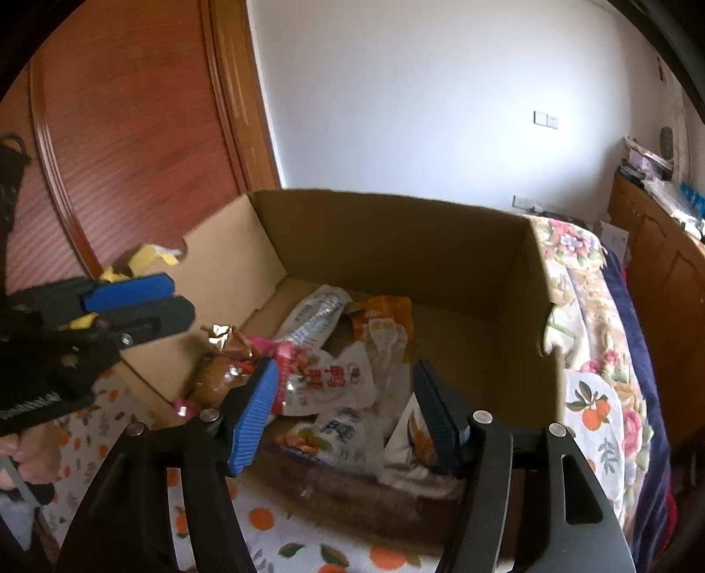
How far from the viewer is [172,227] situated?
75.6 centimetres

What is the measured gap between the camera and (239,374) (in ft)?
0.719

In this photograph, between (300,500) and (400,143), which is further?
(400,143)

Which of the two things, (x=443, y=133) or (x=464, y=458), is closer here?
(x=464, y=458)

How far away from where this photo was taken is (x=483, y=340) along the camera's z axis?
24.0 cm

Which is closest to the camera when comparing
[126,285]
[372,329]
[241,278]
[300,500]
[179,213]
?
[126,285]

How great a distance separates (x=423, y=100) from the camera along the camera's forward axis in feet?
4.299

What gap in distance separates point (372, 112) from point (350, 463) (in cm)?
184.3

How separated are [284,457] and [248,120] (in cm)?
200.9

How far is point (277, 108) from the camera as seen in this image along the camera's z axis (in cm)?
164.8

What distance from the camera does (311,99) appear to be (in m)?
1.536

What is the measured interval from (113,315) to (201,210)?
0.936 m

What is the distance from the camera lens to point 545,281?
0.128 m

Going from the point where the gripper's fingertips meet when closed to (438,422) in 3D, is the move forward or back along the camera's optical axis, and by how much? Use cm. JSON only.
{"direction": "back", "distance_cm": 4.8}

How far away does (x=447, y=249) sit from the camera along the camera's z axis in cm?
23.1

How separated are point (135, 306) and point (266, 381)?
0.069 m

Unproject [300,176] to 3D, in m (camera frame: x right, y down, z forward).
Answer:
(-0.361, -0.917, 2.003)

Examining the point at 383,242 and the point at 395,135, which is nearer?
the point at 383,242

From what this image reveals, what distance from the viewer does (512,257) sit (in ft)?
0.665

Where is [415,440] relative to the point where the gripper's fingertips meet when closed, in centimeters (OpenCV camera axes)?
(4.9, 7.1, 4.1)

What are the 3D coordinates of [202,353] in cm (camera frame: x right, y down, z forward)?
(-15.0, 6.4, 24.9)

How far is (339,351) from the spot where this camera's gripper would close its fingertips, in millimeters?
127

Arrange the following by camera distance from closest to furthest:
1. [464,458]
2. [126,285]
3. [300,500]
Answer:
[464,458] < [126,285] < [300,500]

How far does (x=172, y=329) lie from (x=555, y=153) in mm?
1945

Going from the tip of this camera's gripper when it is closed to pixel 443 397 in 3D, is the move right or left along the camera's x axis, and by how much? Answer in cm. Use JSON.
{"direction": "right", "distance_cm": 3.3}

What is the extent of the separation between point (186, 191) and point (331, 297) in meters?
0.810

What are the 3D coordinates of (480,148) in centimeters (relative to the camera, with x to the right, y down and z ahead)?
(83.9, -89.4, 137.4)
